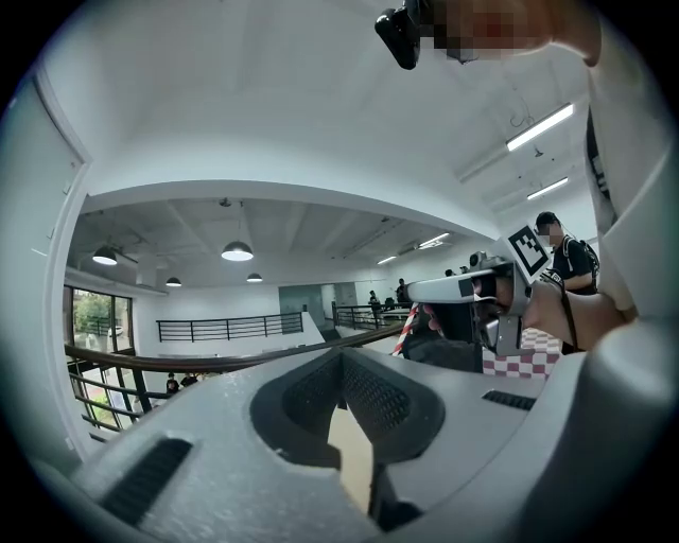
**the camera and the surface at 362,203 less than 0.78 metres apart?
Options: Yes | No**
No

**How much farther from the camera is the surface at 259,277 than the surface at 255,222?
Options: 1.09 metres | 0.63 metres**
1.09 metres

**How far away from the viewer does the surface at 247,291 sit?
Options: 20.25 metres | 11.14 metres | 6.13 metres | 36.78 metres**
6.13 metres

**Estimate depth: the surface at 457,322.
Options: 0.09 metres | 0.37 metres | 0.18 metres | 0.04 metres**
0.18 metres

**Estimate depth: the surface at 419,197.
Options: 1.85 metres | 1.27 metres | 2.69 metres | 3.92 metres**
1.85 metres

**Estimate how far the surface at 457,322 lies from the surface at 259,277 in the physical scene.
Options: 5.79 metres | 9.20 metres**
5.79 metres

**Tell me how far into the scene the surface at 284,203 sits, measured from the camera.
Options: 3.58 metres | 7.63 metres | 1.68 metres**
3.58 metres

